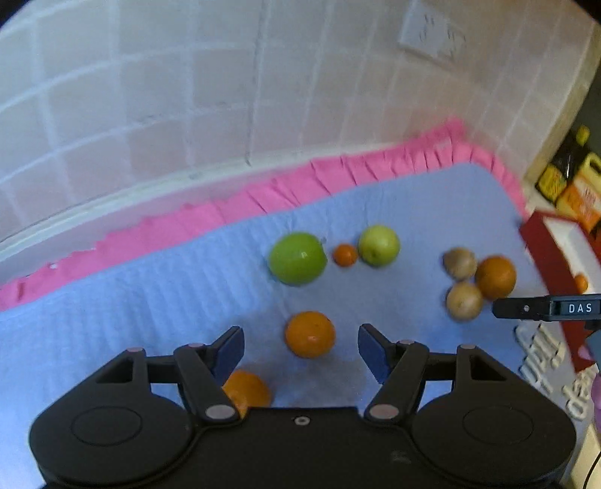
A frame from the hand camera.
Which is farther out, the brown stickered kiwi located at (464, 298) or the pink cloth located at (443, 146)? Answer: the pink cloth
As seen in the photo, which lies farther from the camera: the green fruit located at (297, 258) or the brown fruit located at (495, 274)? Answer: the brown fruit
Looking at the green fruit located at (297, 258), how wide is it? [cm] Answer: 5.2 cm
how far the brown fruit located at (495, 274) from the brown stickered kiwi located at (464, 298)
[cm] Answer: 7.6 cm
